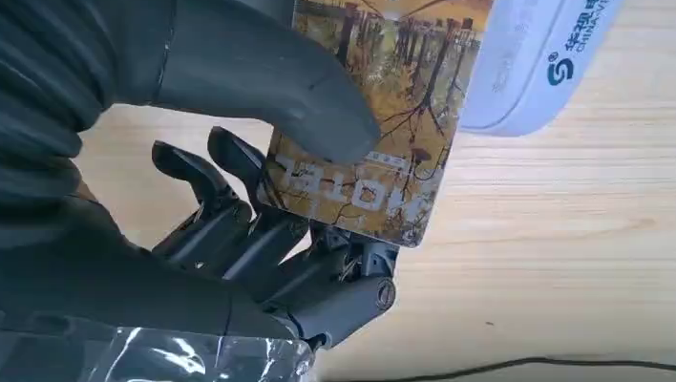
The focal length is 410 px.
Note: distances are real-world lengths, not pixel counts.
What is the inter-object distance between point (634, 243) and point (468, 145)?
4.76 inches

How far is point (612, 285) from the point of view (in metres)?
0.248

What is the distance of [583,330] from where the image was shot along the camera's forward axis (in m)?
0.293

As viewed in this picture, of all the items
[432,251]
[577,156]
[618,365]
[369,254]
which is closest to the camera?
[369,254]

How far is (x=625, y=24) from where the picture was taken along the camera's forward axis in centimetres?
13.9

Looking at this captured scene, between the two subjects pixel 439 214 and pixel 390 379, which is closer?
pixel 439 214

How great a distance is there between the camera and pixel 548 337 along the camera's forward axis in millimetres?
307

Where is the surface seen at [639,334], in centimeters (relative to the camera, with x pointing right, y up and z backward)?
(22.4, -10.7, -28.8)

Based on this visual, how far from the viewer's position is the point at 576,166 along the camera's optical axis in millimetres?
186

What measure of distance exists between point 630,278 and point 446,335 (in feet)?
0.451

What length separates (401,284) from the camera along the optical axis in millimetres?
271

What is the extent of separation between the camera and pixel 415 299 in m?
0.285

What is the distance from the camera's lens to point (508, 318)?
0.290 metres

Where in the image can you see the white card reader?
(548,47)

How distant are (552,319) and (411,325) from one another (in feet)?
0.334

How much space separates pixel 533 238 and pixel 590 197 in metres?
0.039

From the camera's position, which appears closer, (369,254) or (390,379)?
(369,254)

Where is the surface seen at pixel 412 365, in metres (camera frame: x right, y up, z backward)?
(0.068, -0.159, -0.367)
